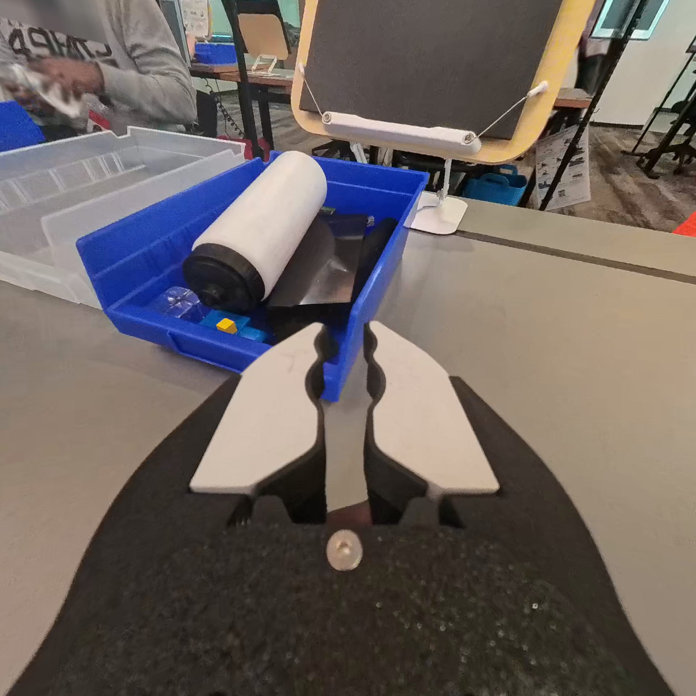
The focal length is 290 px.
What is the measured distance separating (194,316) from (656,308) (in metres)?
0.515

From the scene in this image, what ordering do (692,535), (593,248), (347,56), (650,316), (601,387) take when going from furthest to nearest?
(593,248)
(347,56)
(650,316)
(601,387)
(692,535)

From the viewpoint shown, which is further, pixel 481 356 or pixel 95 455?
pixel 481 356

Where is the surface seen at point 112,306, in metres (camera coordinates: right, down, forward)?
(-0.191, -0.034, 0.238)

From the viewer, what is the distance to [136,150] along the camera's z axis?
18.39 inches

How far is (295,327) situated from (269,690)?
22.1 cm

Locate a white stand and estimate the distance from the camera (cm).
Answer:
(439, 217), 50.4 cm

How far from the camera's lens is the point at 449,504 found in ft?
0.200

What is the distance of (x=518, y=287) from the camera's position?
0.371m

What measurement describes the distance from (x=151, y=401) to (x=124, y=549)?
0.721 ft

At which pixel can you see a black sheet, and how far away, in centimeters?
[320,271], 28.6 centimeters

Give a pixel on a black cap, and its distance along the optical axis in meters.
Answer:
(223, 277), 0.233 meters

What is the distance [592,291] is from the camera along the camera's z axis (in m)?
0.371

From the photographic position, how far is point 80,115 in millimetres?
819

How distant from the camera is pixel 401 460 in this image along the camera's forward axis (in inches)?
2.68

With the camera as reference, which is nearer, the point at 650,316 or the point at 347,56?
the point at 650,316

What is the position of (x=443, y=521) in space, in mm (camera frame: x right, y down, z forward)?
(21, 37, 63)

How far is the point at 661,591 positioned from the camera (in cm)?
16.4

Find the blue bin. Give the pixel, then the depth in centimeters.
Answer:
[150, 241], 25.9 centimeters

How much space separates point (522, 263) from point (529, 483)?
0.434 m

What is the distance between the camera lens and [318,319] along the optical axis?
0.849 feet
